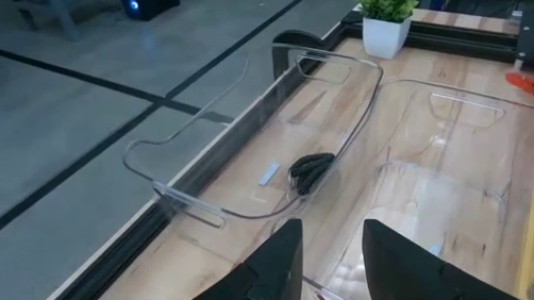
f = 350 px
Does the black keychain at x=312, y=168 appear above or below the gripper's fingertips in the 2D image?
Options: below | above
above
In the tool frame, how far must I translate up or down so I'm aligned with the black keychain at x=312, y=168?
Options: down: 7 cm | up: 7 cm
down: 7 cm
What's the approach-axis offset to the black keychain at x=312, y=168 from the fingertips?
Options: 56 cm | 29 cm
29 cm
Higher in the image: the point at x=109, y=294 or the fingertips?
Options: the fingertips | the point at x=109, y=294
the fingertips
